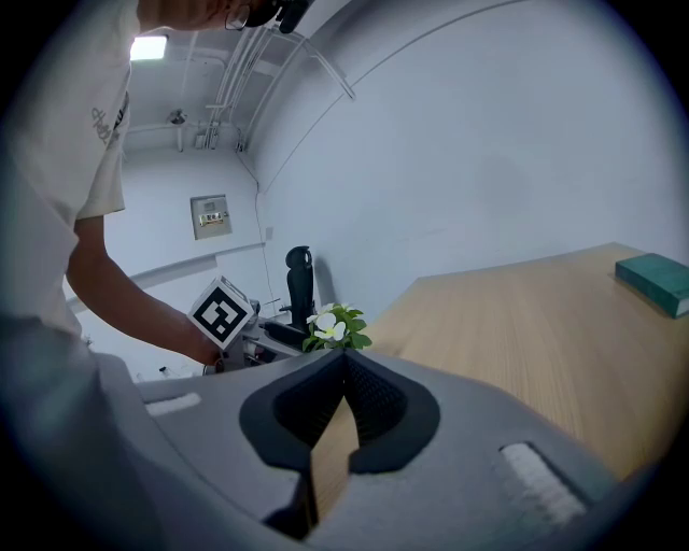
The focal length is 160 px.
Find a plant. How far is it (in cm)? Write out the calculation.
Pixel: (336, 326)
Opposite edges: (309, 328), (366, 325)
Size in pixels = sqrt((366 - 309)^2 + (328 - 325)^2) = 57 px
Actual size: about 10.0 cm
Distance = focal length * actual size / size in pixels = 160 * 10.0 / 57 = 28.1 cm
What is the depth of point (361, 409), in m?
0.075
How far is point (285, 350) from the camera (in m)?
0.205
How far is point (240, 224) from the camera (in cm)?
179.7
